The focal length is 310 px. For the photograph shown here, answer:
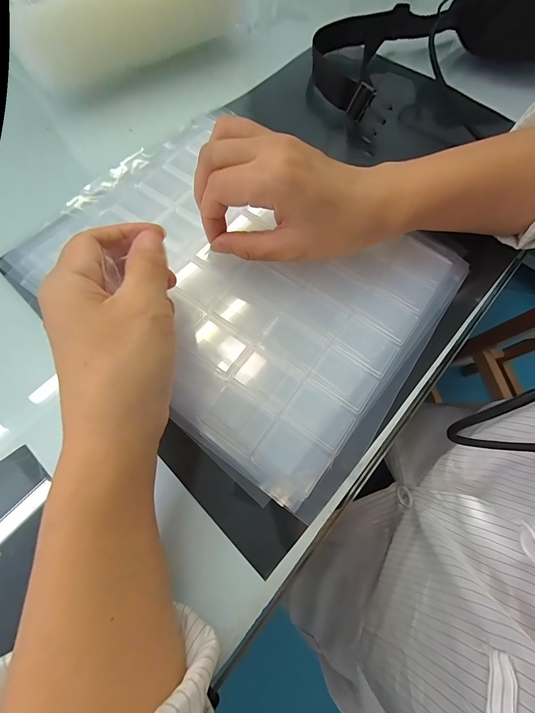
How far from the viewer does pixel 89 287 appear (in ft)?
0.48

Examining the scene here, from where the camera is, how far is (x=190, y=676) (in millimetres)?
119

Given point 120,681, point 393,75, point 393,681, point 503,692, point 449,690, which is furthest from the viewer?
point 393,75

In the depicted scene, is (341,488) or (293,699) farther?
(293,699)

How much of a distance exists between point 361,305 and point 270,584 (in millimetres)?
191

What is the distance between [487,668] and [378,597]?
135 mm

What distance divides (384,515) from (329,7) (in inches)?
50.43

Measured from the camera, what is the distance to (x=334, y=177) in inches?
7.50

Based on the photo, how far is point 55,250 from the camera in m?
0.24

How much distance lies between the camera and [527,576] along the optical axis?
16.3 centimetres

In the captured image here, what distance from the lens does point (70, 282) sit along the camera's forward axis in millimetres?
145

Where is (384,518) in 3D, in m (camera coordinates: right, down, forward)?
(0.118, 0.164, 0.311)

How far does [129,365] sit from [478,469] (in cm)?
26.4

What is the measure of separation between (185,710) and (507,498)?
8.24 inches

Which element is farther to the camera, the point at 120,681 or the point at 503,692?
the point at 503,692

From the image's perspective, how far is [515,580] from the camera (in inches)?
6.49

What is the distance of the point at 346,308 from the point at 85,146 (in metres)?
0.41

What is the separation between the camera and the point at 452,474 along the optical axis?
0.26m

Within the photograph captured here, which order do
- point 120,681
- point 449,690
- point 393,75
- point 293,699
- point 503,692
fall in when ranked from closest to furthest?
point 120,681 < point 503,692 < point 449,690 < point 293,699 < point 393,75

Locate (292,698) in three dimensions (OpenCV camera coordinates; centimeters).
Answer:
(2.9, 40.2, 35.9)

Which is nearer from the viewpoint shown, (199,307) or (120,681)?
(120,681)

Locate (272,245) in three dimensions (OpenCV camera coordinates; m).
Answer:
(0.003, -0.075, 0.213)

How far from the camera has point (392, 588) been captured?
25.1cm
